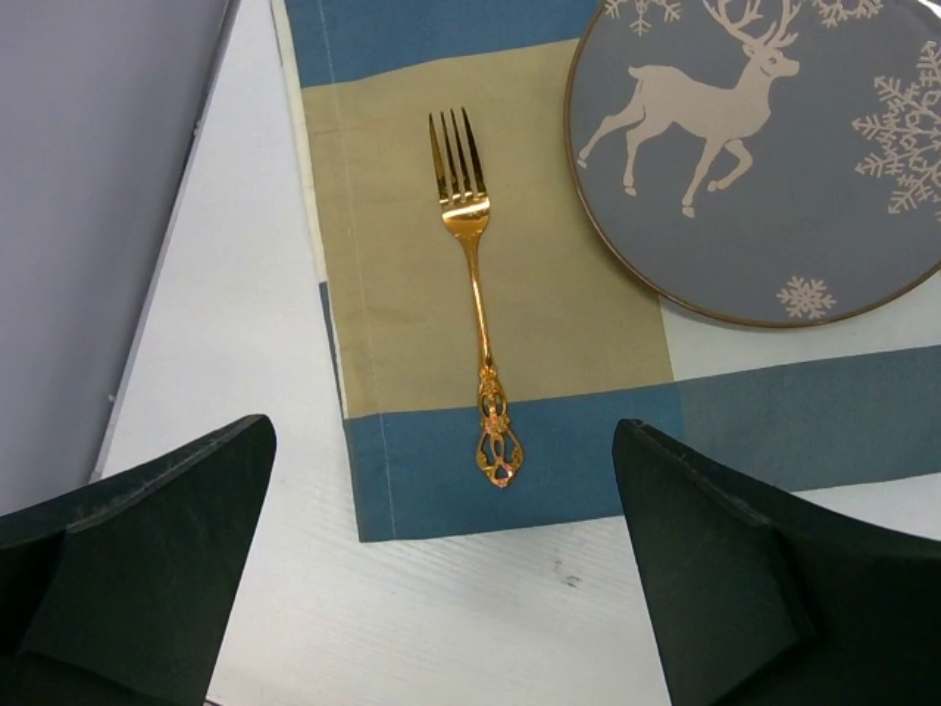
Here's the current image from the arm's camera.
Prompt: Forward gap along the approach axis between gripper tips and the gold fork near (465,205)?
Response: ~18.7 cm

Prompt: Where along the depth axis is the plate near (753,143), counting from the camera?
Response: ~29.8 cm

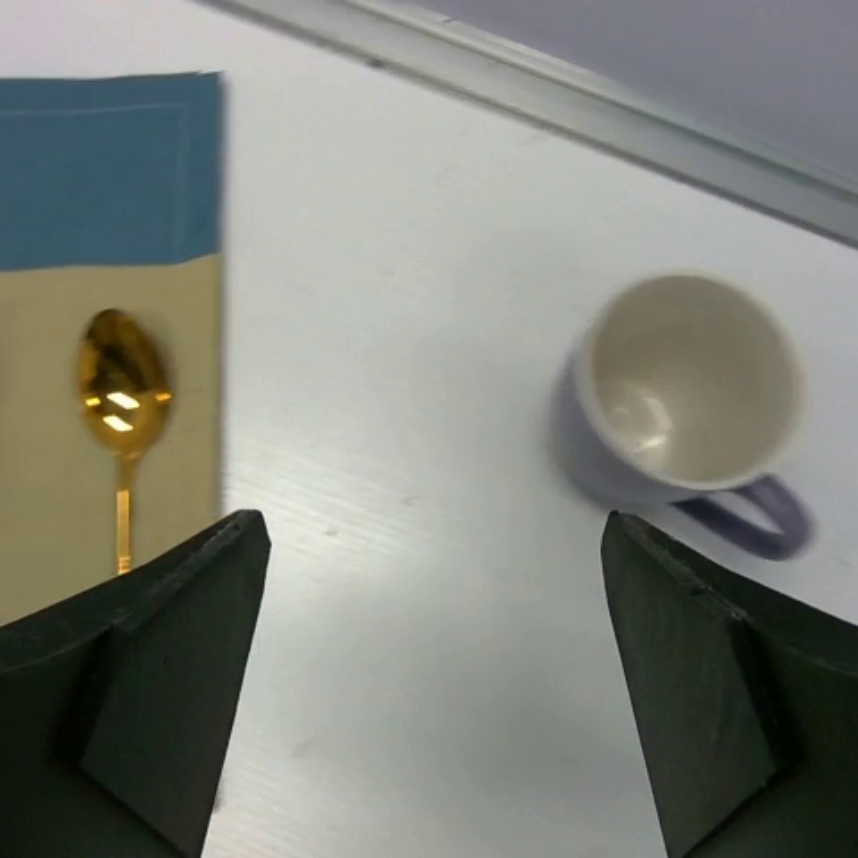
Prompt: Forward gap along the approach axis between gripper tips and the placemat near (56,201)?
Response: ~23.7 cm

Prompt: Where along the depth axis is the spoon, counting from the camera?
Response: ~31.6 cm

